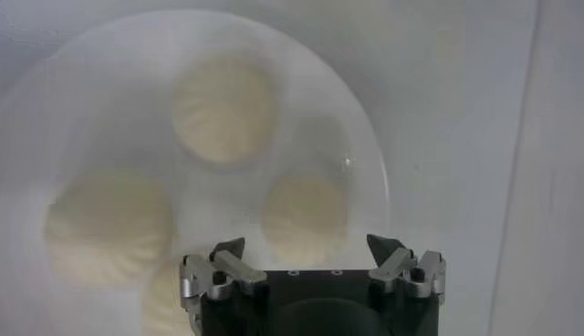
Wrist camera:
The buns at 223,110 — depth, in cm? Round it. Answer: Around 25 centimeters.
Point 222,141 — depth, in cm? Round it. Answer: Around 25 centimeters.
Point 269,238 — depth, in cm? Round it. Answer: Around 27 centimeters.
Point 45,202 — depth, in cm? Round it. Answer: Around 21 centimeters.
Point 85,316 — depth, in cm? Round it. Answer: Around 22 centimeters.
